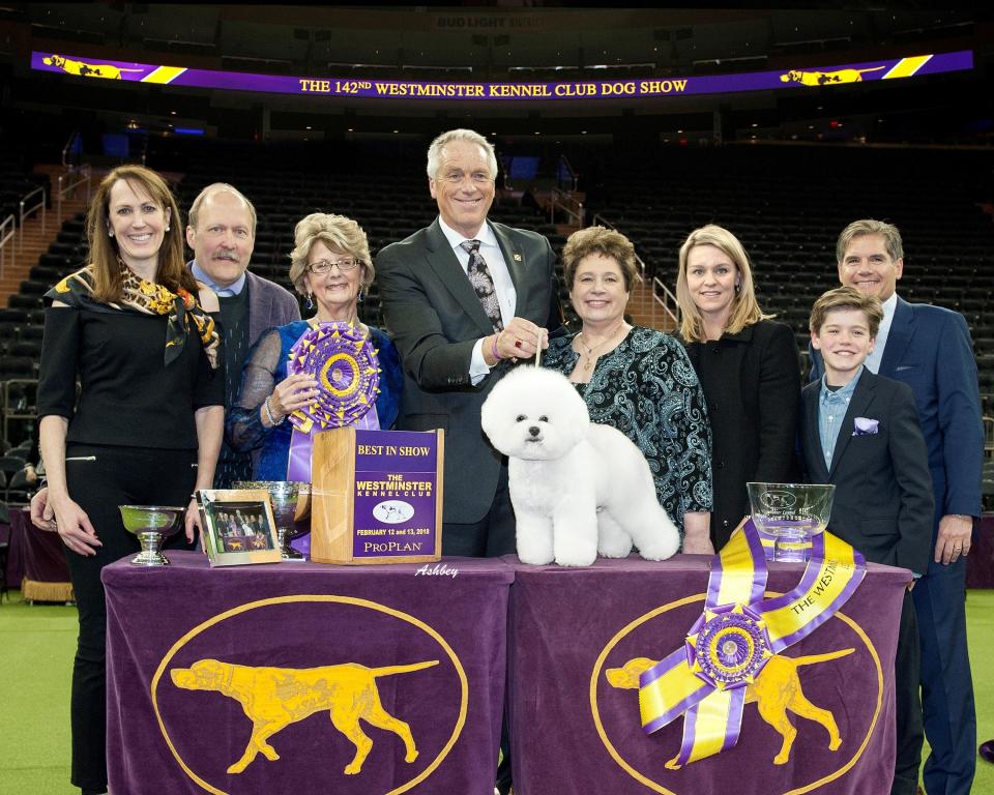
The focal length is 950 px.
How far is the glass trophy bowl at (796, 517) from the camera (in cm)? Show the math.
Opposite edges: (747, 488), (834, 488)
Actual size ≈ 18.2 cm
Apparent size = 834 - 747 = 87 px
Depth = focal length · actual size / apparent size = 950 · 18.2 / 87 = 198.7 cm
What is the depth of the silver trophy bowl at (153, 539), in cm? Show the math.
Opposite edges: (119, 511), (185, 511)
Actual size ≈ 12.9 cm
Apparent size = 185 - 119 = 66 px
Depth = focal length · actual size / apparent size = 950 · 12.9 / 66 = 185.7 cm
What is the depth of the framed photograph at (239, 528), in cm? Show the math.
Opposite edges: (199, 529), (276, 529)
Actual size ≈ 15.3 cm
Apparent size = 276 - 199 = 77 px
Depth = focal length · actual size / apparent size = 950 · 15.3 / 77 = 188.8 cm
